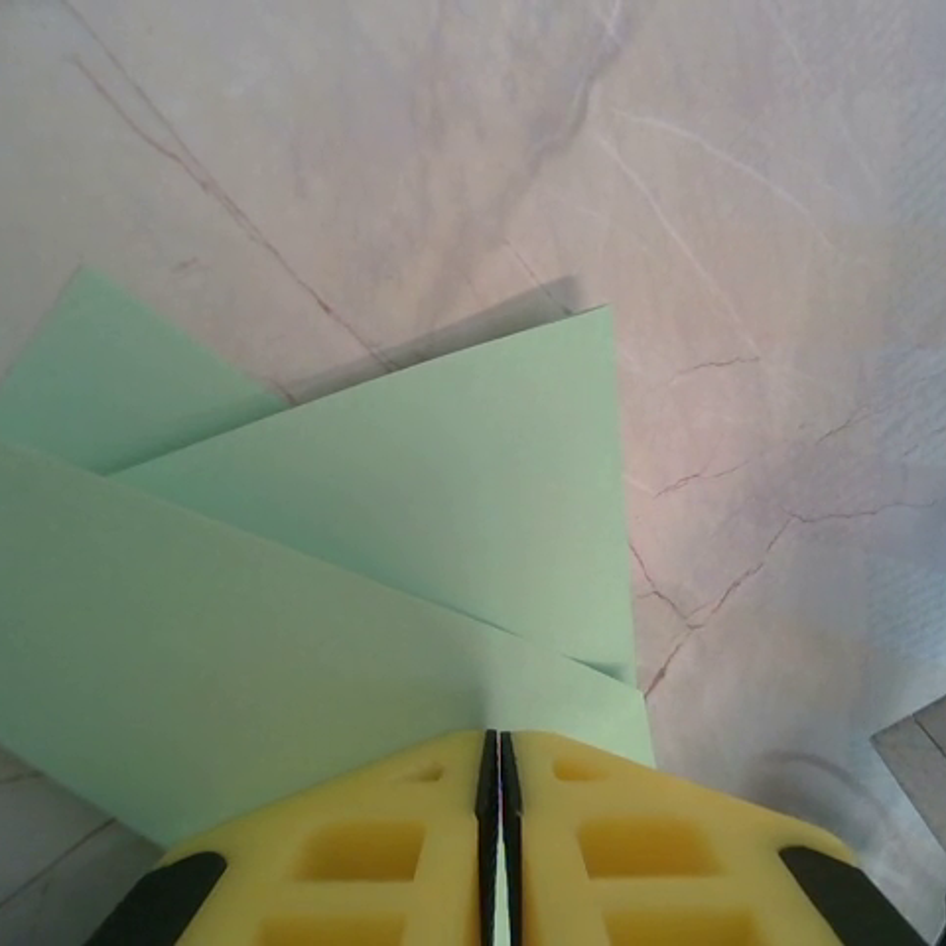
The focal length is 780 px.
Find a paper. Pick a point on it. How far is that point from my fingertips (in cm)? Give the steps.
Where the fingertips would meet: at (498, 768), depth ≈ 9.3 cm
Paper: at (111, 389), depth ≈ 5.8 cm
Ahead = object depth - fingertip depth = 5.8 - 9.3 = -3.5 cm
Right of the fingertips ≈ -3.0 cm
Down from the fingertips ≈ -4.2 cm
Straight-line distance = sqrt(ahead^2 + right^2 + down^2) = sqrt((-3.5)^2 + (-3.0)^2 + (-4.2)^2) = 6.2 cm
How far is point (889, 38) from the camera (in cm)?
14.0
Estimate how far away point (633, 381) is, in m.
0.104
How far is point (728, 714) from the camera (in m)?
0.144
